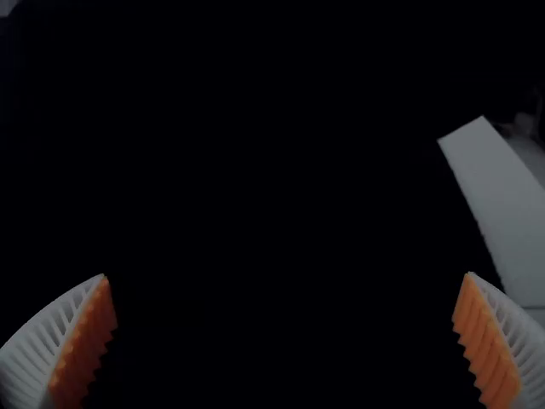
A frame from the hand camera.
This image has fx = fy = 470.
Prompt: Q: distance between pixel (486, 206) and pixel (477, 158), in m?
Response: 0.169 meters

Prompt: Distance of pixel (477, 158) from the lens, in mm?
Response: 725 millimeters

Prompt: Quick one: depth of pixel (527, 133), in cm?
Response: 318.6 centimeters

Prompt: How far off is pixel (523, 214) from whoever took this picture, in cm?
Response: 57.8 centimeters

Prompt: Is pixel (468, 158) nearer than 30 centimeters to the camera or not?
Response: No

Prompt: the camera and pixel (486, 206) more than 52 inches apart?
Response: No

